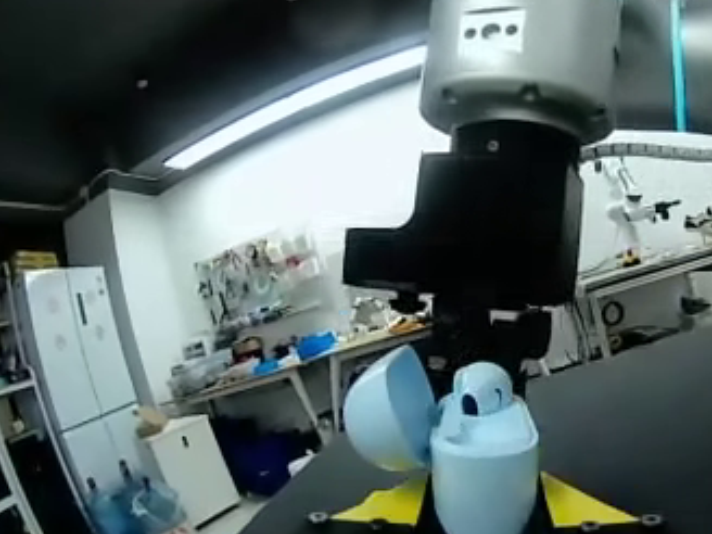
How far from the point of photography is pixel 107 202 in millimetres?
3492

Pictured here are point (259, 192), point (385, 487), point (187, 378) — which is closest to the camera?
point (385, 487)

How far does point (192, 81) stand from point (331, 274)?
6.530 feet

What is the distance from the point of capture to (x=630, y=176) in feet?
7.940

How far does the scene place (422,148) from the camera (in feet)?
10.732

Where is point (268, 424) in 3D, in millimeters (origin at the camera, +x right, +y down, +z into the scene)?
(-716, 1154, 3313)

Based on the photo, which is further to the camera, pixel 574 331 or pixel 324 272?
pixel 324 272

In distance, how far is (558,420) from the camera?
450 mm

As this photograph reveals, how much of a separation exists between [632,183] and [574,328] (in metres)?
0.995

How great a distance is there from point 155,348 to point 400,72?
2.860 metres

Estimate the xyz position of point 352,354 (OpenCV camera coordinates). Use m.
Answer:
(-0.029, 0.535, 2.802)

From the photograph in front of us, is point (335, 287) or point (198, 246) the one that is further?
point (198, 246)

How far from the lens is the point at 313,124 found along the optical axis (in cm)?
359.1

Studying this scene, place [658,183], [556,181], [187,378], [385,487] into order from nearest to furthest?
[556,181], [385,487], [658,183], [187,378]

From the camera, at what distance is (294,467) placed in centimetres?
259.0

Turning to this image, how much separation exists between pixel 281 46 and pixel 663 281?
3250 millimetres

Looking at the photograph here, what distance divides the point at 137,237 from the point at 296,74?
1.903 metres

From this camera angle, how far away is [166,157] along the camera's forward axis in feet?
10.894

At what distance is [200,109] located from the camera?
132.83 inches

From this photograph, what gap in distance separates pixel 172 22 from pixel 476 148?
140.47 inches

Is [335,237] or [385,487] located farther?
[335,237]

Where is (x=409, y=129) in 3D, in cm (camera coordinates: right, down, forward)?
(35.8, -103.0, 331.8)

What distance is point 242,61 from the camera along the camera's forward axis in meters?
3.267
